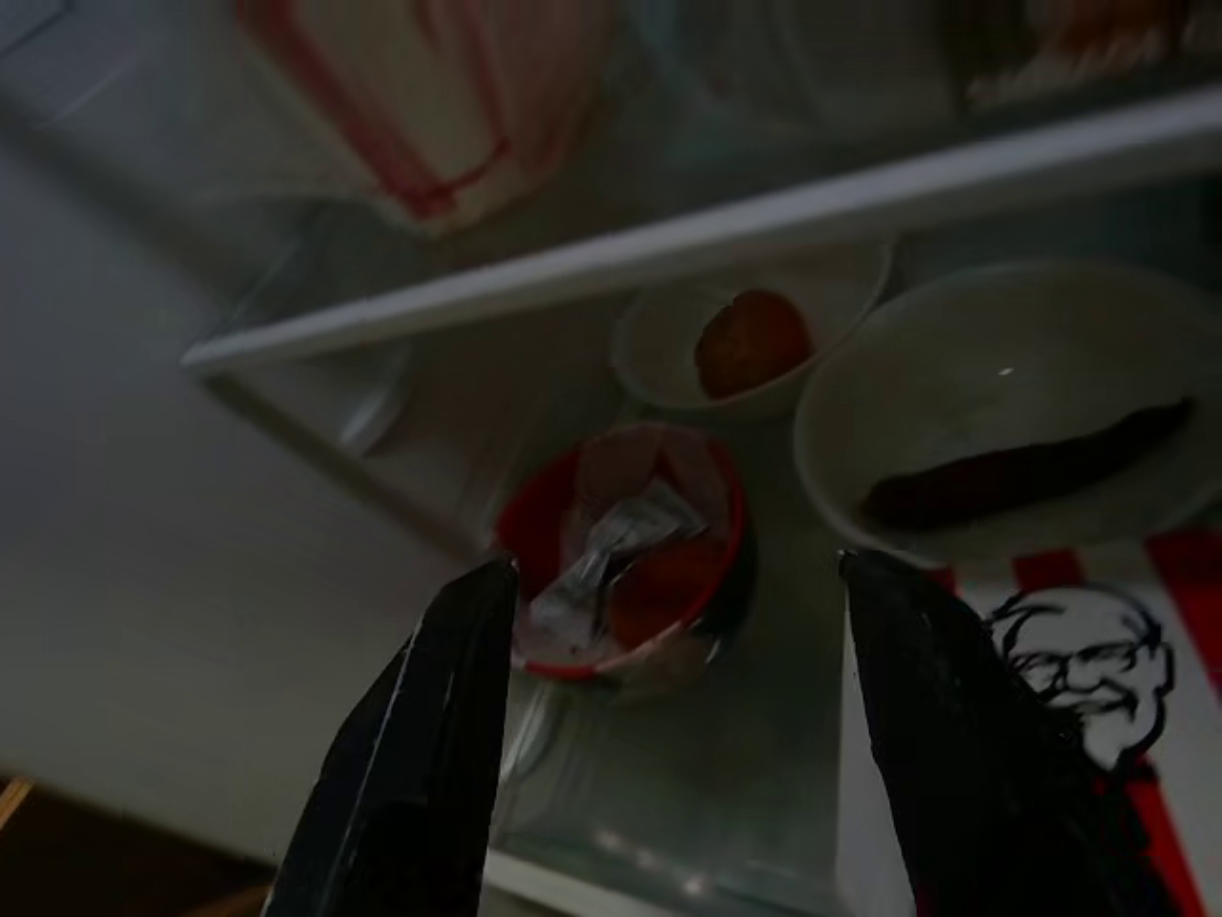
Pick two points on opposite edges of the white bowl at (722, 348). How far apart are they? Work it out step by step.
Real size ~ 13.6 cm
Opposite edges: (616, 375), (865, 314)
Apparent size = sqrt((865 - 616)**2 + (375 - 314)**2) = 256 px
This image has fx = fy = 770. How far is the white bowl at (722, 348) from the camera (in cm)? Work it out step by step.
Distance = focal length * real size / apparent size = 770 * 13.6 / 256 = 40.9 cm
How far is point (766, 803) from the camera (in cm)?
32.8
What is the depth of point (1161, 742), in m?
0.173
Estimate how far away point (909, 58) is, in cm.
11.8
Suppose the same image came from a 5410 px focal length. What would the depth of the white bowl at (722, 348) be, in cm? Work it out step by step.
Distance = focal length * real size / apparent size = 5410 * 13.6 / 256 = 287.4 cm
